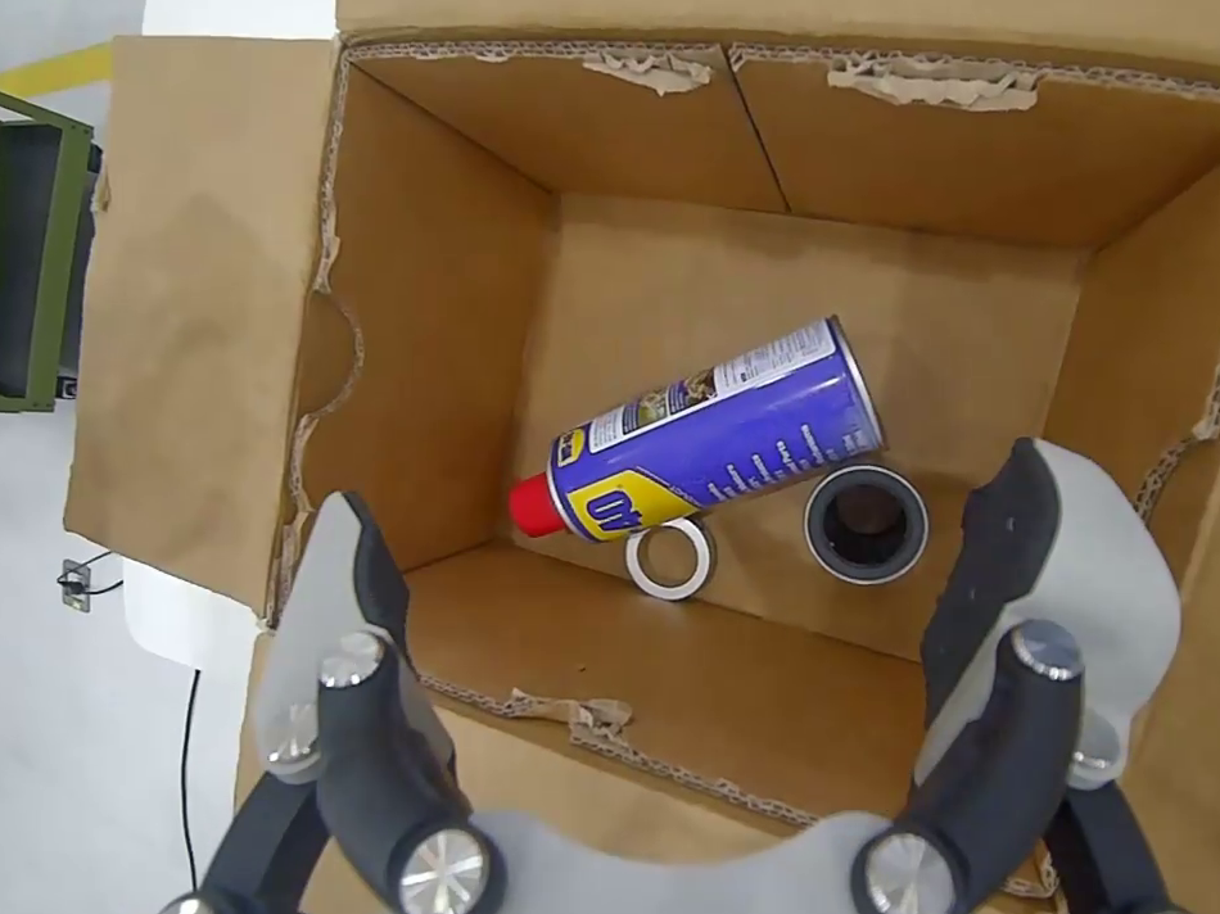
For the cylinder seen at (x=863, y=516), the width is 2 inches.
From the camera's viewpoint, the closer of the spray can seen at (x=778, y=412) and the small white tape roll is the spray can.
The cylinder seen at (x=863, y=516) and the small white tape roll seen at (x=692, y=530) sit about 4 inches from each other.
